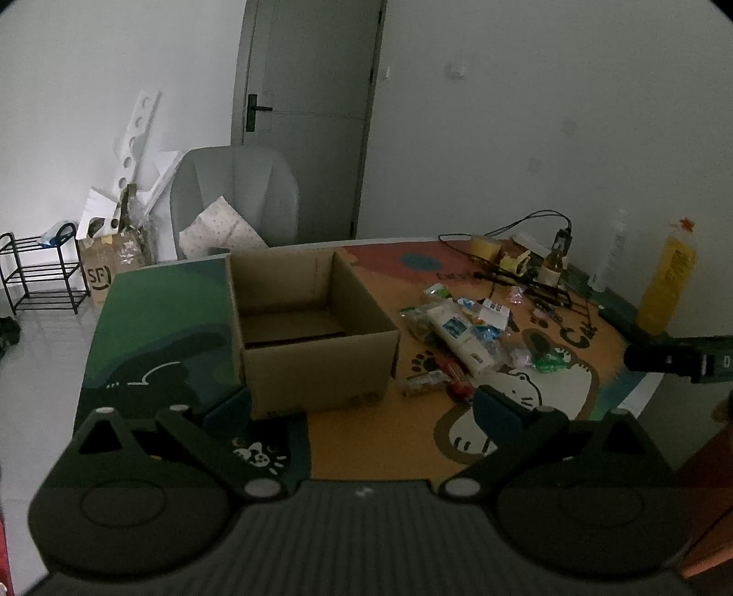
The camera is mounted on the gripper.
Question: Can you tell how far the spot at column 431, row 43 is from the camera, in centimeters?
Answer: Somewhere near 131.0 centimeters.

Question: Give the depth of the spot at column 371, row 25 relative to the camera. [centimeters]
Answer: Around 162.5 centimeters.

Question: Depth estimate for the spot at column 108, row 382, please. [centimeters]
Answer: The depth is 32.5 centimeters.

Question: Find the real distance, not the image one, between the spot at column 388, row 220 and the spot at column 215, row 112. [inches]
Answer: approx 47.8 inches

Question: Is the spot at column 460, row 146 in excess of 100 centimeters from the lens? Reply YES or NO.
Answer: YES

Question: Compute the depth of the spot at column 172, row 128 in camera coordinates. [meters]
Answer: 1.502 meters, roughly.

